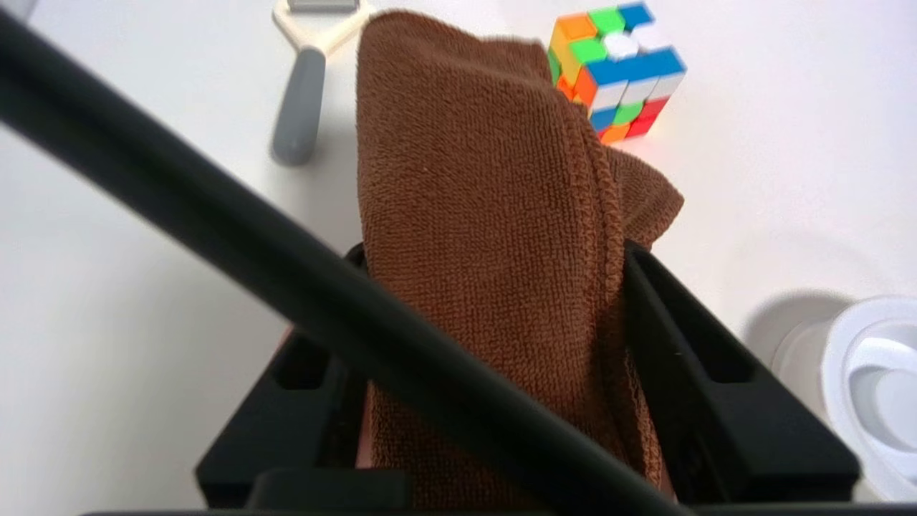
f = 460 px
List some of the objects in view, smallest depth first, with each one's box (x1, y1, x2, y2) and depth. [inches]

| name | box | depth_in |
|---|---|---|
| white plastic cup | [772, 297, 917, 502] | 8.9 |
| rubik's cube | [548, 3, 686, 144] | 9.8 |

